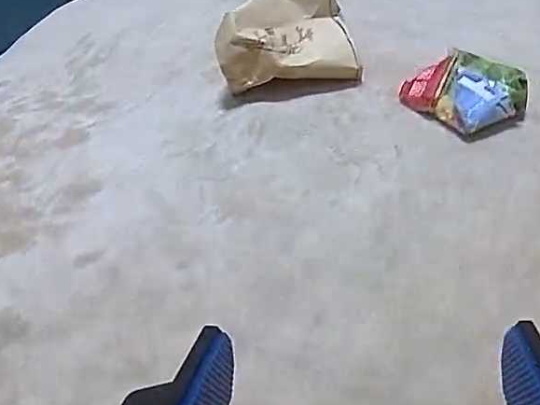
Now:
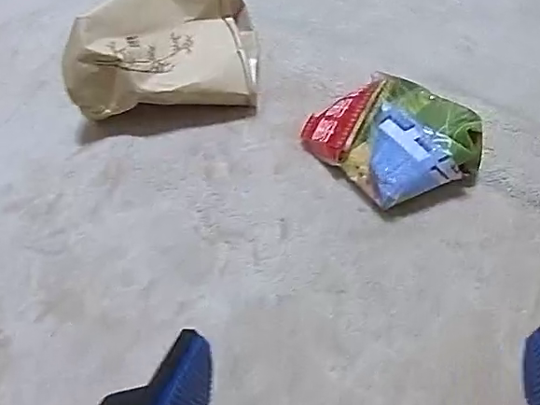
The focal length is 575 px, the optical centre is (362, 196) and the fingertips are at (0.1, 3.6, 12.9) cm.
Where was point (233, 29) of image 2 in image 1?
[340, 24]
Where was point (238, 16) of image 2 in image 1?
[338, 17]
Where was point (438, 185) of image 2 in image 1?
[501, 118]
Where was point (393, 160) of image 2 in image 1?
[470, 101]
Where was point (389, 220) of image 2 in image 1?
[470, 142]
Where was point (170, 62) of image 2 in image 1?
[298, 46]
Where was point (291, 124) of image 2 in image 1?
[389, 88]
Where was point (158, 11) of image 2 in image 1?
[285, 11]
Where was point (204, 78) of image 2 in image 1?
[325, 57]
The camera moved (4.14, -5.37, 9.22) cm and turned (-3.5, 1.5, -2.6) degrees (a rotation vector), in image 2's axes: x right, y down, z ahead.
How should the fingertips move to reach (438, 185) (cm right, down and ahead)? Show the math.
In image 1: (501, 118)
Lens distortion: small
Corrected for the turn = (501, 118) rotated by (3.5, -1.5, 2.6) degrees = (491, 89)
Parallax in y = 89 − 185 = -96 px
Pixels from centre = 89 − 196 = -107 px
Depth = (focal length × move down − pixels from centre × move ahead) / parallax = (575 × (-5.37) − (-107) × 9.22) / (-96) = (-3087.75 − (-986.54)) / (-96) = -2101.21 / (-96) = 21.9 cm
Right of the camera = (x − centre x) × depth / focal length = (438 − 362) × 21.9 / 575 = 2.9 cm
Down from the camera = (y − centre y) × depth / focal length = (185 − 196) × 21.9 / 575 = -0.4 cm
Offset = (right, down, depth) − fingertips = (2.9, -0.4, 21.9) − (0.1, 3.6, 12.9) = (2.8, -4.0, 9.0) cm
Is that point where the fingertips would close? no
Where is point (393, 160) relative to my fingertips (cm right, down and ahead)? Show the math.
In image 1: (470, 101)
Lens distortion: small
Corrected for the turn = (470, 101) rotated by (3.5, -1.5, 2.6) degrees = (461, 70)
Parallax in y = 70 − 160 = -90 px
Pixels from centre = 70 − 196 = -126 px
Depth = (focal length × move down − pixels from centre × move ahead) / parallax = (575 × (-5.37) − (-126) × 9.22) / (-90) = (-3087.75 − (-1161.72)) / (-90) = -1926.03 / (-90) = 21.4 cm
Right of the camera = (x − centre x) × depth / focal length = (393 − 362) × 21.4 / 575 = 1.2 cm
Down from the camera = (y − centre y) × depth / focal length = (160 − 196) × 21.4 / 575 = -1.3 cm
Offset = (right, down, depth) − fingertips = (1.2, -1.3, 21.4) − (0.1, 3.6, 12.9) = (1.1, -4.9, 8.5) cm
Is that point where the fingertips would close? no
